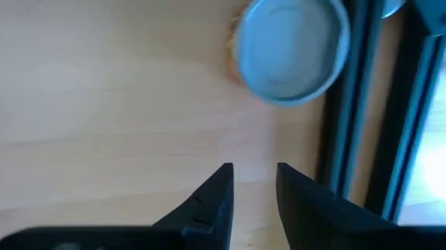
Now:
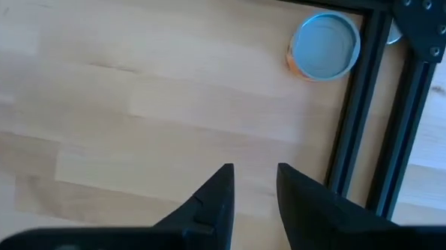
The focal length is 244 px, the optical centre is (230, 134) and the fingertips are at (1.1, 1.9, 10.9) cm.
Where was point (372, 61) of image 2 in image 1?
[364, 50]
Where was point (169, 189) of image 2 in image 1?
out of view
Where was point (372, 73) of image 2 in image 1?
[365, 68]
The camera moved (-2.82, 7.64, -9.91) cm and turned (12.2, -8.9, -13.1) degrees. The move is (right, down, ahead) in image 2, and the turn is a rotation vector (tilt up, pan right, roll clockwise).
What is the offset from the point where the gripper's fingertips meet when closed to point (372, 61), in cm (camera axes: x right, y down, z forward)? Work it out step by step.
Match in image 1: (364, 50)
Lens distortion: small
Without the rotation = (364, 50) rotated by (-12.2, 8.9, 13.1) degrees = (423, 137)
Disparity in y = 137 - 61 = 76 px
Pixels from centre = 137 - 134 = 3 px
Depth = (focal length × move down - pixels from centre × move ahead) / disparity = (244 × 7.64 - 3 × (-9.91)) / 76 = (1864.16 - (-29.73)) / 76 = 1893.89 / 76 = 24.9 cm
Right of the camera ≈ 14.7 cm
Down from the camera ≈ -7.6 cm
From the fingertips = (right, down, depth) - fingertips = (14.7, -7.6, 24.9) - (1.1, 1.9, 10.9) = (13.6, -9.5, 14.0) cm
Would closing now pinch that exact spot? no
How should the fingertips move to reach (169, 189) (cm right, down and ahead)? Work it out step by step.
Match in image 1: out of view, so can't triangulate
Depth by eye ≈ 29.0 cm
Right of the camera = (x - centre x) × depth / focal length = (169 - 230) × 29.0 / 244 = -7.2 cm
Down from the camera = (y - centre y) × depth / focal length = (189 - 134) × 29.0 / 244 = 6.5 cm
From the fingertips = (right, down, depth) - fingertips = (-7.2, 6.5, 29.0) - (1.1, 1.9, 10.9) = (-8.3, 4.6, 18.1) cm
Would closing now pinch that exact spot? no
